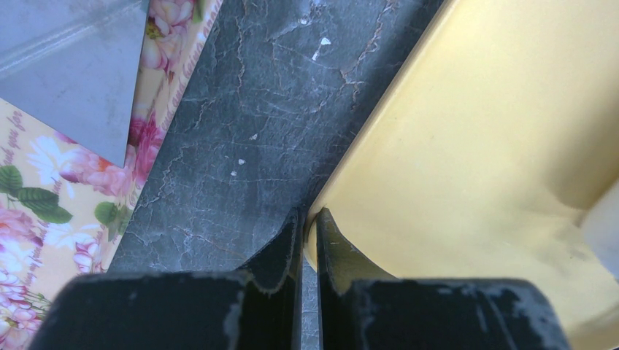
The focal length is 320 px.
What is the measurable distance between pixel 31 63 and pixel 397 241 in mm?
165

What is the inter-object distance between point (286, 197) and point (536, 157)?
112 mm

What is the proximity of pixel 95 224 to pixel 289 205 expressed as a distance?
9.5 centimetres

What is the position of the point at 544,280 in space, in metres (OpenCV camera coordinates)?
(0.132, 0.060, 0.180)

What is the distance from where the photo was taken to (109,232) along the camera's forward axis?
15.3cm

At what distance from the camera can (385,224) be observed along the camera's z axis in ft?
0.506

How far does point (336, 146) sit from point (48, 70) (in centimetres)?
10.7

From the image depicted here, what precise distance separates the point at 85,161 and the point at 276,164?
8.1 cm

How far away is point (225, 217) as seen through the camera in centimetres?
15.5

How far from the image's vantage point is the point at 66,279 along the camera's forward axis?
0.173 meters

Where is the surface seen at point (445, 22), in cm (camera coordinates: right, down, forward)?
(4.4, -5.1, 10.4)

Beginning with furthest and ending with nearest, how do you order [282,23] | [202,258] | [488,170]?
[202,258] → [488,170] → [282,23]

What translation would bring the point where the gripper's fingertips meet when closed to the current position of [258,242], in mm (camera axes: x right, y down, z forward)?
(-27, 16, 15)

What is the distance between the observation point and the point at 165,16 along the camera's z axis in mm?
104

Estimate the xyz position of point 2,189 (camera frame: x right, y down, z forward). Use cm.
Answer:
(-13.8, 0.6, 13.8)

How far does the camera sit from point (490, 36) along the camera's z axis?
0.110m

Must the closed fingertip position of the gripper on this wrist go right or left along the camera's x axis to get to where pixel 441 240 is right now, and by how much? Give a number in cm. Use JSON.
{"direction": "right", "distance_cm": 6.7}

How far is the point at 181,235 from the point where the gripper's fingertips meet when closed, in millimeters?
68

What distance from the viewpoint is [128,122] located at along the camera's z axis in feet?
0.392

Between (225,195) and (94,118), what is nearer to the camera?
(94,118)

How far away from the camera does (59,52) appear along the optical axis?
0.342 feet

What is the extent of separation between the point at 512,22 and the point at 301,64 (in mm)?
75

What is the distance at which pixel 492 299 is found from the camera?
0.032 metres

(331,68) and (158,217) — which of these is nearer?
(331,68)

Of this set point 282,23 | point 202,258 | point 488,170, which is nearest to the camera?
point 282,23

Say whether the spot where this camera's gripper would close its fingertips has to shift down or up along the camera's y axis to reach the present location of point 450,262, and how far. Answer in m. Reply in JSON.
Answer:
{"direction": "down", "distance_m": 0.028}
